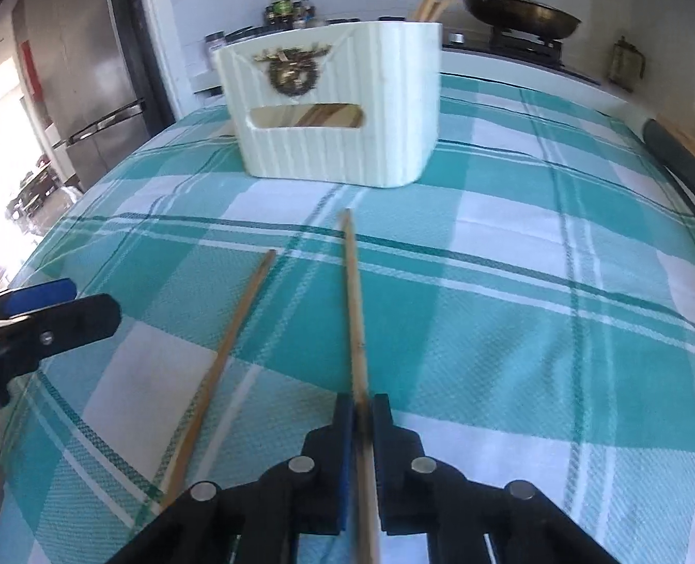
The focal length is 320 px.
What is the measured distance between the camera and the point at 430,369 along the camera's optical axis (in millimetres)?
133

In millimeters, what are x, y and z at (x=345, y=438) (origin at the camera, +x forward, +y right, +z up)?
(87, -1, -47)

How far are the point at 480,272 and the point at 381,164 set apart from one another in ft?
0.35

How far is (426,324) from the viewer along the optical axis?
0.488 feet

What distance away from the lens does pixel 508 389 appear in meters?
0.12

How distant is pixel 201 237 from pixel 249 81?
12.4cm

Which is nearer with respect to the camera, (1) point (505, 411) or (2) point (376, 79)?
(1) point (505, 411)

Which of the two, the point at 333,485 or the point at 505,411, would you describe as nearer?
the point at 333,485

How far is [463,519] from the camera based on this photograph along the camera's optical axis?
0.167ft

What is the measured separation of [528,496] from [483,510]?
12 mm

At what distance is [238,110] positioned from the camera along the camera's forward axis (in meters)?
0.22

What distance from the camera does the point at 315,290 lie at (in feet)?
0.56

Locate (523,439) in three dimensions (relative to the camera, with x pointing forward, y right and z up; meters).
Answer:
(0.105, 0.073, -0.063)

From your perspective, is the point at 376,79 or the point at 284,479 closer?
the point at 284,479

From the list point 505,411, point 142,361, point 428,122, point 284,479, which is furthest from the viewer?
point 428,122

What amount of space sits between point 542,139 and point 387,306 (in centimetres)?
31.4

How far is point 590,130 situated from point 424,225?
40.0 cm

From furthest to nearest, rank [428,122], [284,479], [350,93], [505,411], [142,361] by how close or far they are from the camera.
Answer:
[428,122] → [350,93] → [142,361] → [505,411] → [284,479]

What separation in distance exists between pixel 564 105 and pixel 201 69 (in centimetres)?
88.4

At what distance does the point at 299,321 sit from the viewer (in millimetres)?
157

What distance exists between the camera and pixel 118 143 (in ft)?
2.81

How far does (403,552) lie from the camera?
3.23 inches

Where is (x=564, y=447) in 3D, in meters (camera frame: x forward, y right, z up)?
(0.098, 0.093, -0.068)
